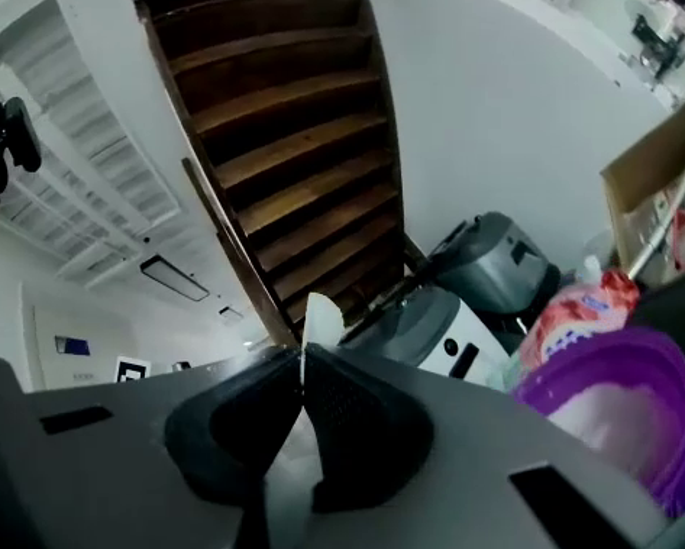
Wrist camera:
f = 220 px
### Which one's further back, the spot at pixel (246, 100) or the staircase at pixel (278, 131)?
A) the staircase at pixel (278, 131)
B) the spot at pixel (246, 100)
A) the staircase at pixel (278, 131)

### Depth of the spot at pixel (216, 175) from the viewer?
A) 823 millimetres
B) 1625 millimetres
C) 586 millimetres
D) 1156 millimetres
A) 823 millimetres

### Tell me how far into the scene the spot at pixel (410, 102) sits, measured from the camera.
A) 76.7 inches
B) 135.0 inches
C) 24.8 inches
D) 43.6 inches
D) 43.6 inches

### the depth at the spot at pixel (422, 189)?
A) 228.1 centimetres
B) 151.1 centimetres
B) 151.1 centimetres

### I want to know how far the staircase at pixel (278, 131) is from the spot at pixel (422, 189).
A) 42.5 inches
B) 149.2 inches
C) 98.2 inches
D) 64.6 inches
A) 42.5 inches

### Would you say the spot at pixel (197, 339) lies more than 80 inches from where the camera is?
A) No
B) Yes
B) Yes

